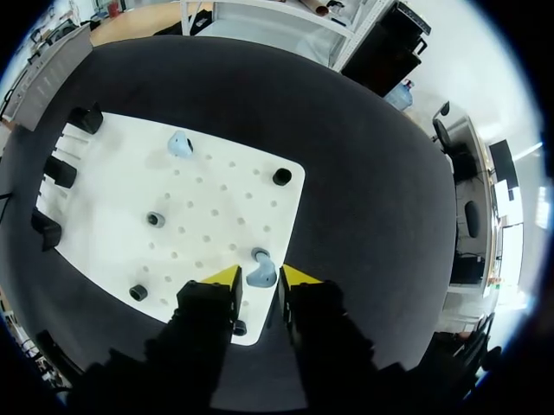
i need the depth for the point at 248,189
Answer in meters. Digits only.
0.140

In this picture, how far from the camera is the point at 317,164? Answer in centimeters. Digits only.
16.4

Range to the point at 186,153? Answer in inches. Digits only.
4.7

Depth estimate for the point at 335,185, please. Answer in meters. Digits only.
0.163

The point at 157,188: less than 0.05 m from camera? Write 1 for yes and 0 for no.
0

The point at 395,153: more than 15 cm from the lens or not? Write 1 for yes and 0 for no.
1

